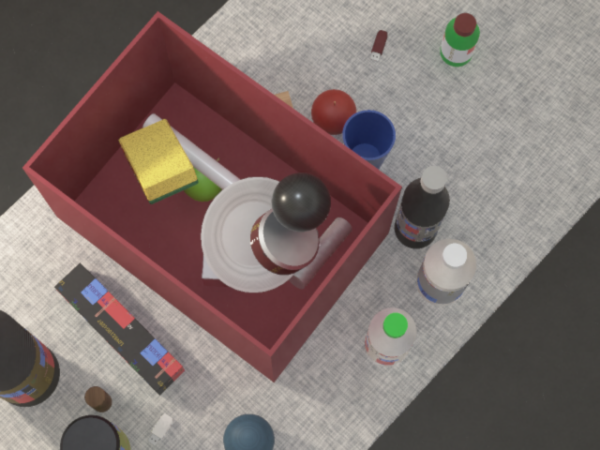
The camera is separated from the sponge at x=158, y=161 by 153 centimeters.
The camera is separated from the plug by 159 centimeters.
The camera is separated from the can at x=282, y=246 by 150 centimeters.
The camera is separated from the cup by 168 centimeters.
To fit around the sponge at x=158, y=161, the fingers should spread 7 centimeters.
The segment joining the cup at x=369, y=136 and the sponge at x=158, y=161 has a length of 31 centimeters.
